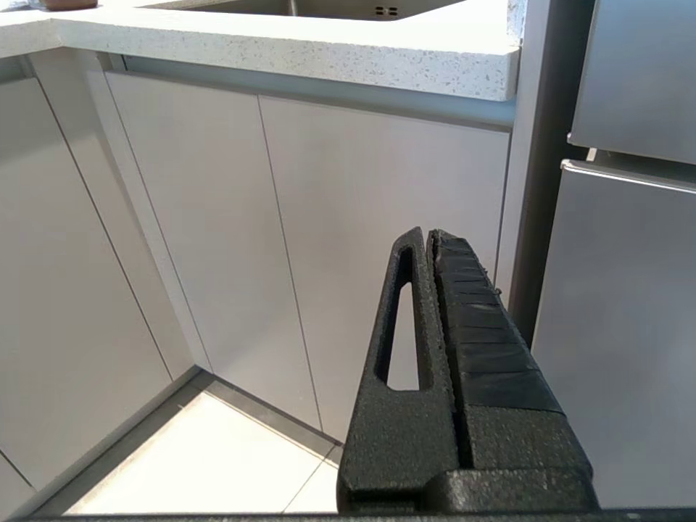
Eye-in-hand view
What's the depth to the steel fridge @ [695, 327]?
about 31.8cm
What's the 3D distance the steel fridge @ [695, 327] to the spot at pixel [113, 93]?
about 79.8cm
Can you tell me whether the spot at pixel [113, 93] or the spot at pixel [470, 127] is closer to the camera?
the spot at pixel [470, 127]
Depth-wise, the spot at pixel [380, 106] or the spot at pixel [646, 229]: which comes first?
the spot at pixel [646, 229]
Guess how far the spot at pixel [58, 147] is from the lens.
about 75.5cm
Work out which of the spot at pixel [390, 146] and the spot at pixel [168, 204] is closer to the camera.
the spot at pixel [390, 146]
